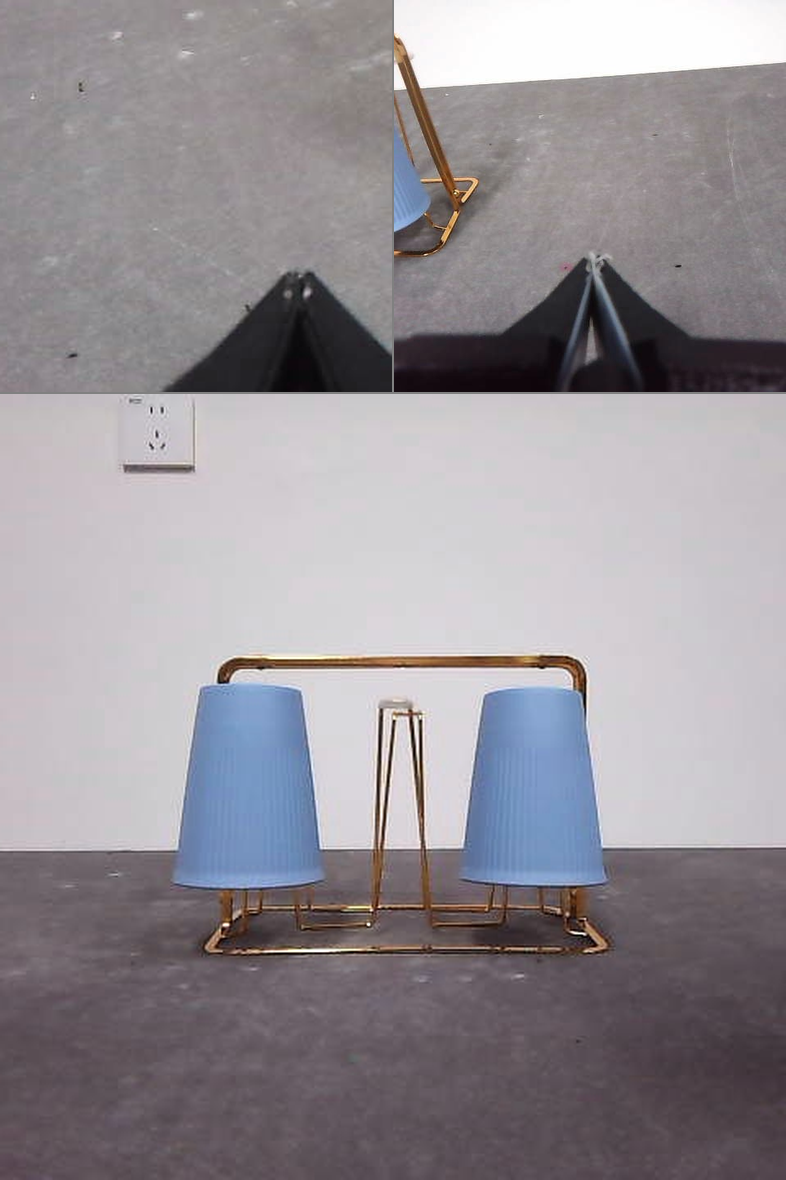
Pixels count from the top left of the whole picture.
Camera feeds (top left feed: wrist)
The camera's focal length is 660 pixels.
Prompt: How far away does the spot at pixel [363, 143] sit from the point where this was shot? Roughly is fine. Say it as you would aloud.
Response: Thirty-five centimetres

Prompt: The spot at pixel [386, 258] is how far from the camera? Roughly is fine. Say it as you would aloud.
Response: Twenty-eight centimetres

Prompt: How much distance separates the camera from the spot at pixel [76, 212]? Roughly is fine. Say it as you would aloud.
Response: Thirty-seven centimetres

Prompt: Depth estimate for the spot at pixel [365, 206], please. Roughly is fine. Say it as you would aloud.
Response: Thirty-one centimetres

Prompt: What's the as-the-crow-flies distance from the spot at pixel [14, 200] to the spot at pixel [365, 206]? Roughly is fine. Say it as you would aloud.
Response: Twenty centimetres

